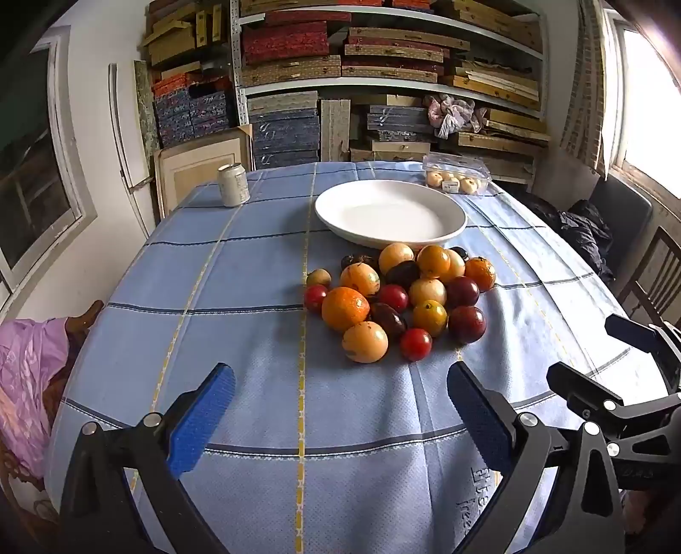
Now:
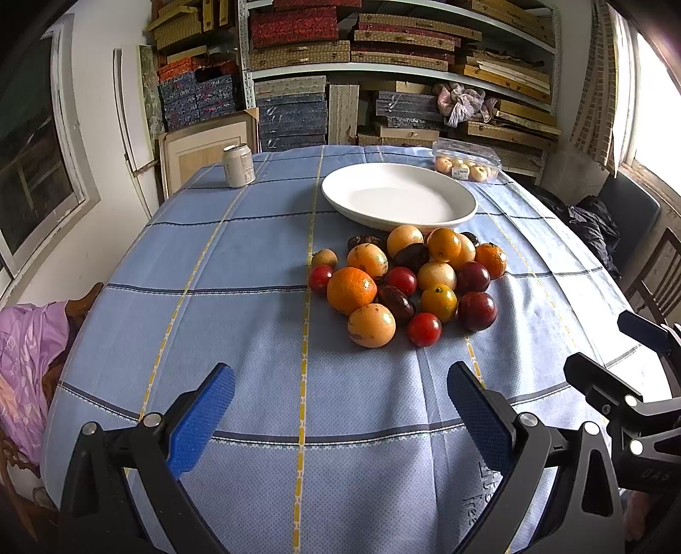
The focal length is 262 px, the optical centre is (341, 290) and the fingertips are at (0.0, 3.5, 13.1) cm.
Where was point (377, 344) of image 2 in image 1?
[370, 360]
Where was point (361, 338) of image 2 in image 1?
[355, 354]
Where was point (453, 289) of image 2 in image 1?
[442, 304]
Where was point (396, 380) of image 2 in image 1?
[390, 393]
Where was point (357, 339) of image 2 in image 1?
[351, 355]
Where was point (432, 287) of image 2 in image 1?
[422, 303]
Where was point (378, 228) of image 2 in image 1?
[370, 246]
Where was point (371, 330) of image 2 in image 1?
[365, 346]
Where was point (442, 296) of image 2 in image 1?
[432, 312]
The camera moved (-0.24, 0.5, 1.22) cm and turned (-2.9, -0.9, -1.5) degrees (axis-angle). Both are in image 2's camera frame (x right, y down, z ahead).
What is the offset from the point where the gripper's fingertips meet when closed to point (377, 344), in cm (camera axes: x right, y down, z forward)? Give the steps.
Same point in image 1: (370, 360)
Lens distortion: small
Corrected for the turn = (370, 360) rotated by (2.9, 0.9, 1.5) degrees = (372, 347)
Parallax in x = 372 - 377 = -5 px, too small to triangulate
Depth: about 21.9 cm
Right of the camera: about 3.0 cm
Down from the camera: about 4.7 cm
Offset = (right, down, depth) - fingertips = (3.0, 4.7, 21.9) - (0.0, 3.5, 13.1) = (3.0, 1.2, 8.8) cm
Between the fingers? no
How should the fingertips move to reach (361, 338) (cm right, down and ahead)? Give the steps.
Same point in image 1: (355, 354)
Lens distortion: small
Corrected for the turn = (355, 354) rotated by (2.9, 0.9, 1.5) degrees = (357, 341)
Parallax in x = 357 - 361 = -4 px, too small to triangulate
Depth: about 21.8 cm
Right of the camera = (x - centre x) * depth / focal length = (361 - 341) * 21.8 / 262 = 1.7 cm
Down from the camera = (y - centre y) * depth / focal length = (338 - 290) * 21.8 / 262 = 4.0 cm
Offset = (right, down, depth) - fingertips = (1.7, 4.0, 21.8) - (0.0, 3.5, 13.1) = (1.7, 0.5, 8.7) cm
Between the fingers? no
